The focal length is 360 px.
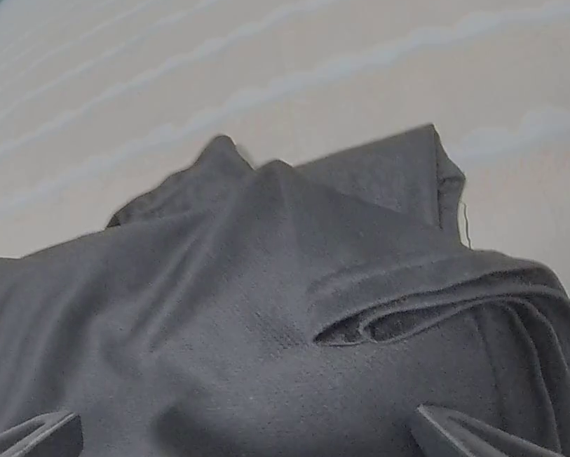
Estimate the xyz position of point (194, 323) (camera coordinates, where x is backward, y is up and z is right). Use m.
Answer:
(-0.134, -0.037, -0.034)

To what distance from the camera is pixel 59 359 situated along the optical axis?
0.137 m

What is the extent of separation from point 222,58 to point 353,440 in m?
0.232

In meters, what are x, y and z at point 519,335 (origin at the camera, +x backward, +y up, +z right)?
(-0.102, -0.032, 0.074)

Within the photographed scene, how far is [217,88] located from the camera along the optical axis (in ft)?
0.718

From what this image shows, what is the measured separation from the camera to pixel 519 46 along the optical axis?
165mm

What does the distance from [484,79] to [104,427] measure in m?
0.230

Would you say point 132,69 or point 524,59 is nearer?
point 524,59

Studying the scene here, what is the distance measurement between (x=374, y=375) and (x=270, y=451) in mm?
40

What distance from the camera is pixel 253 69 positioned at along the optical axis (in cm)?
21.7

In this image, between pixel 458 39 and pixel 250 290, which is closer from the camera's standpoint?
pixel 250 290

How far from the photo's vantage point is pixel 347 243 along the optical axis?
132mm

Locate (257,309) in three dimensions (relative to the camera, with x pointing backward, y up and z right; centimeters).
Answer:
(-13.0, -2.9, -1.0)

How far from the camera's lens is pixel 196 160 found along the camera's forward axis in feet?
0.585

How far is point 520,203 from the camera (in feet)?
0.434

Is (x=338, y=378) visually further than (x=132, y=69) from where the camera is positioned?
No

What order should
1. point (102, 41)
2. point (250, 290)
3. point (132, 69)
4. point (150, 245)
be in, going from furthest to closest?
point (102, 41) → point (132, 69) → point (150, 245) → point (250, 290)

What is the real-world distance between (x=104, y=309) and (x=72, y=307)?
15mm

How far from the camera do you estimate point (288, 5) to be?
24.1cm

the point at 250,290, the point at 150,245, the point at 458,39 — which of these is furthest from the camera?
the point at 458,39

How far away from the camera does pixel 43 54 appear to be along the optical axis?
1.274ft

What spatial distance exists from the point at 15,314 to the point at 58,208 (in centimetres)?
9.4

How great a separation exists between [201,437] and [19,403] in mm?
91
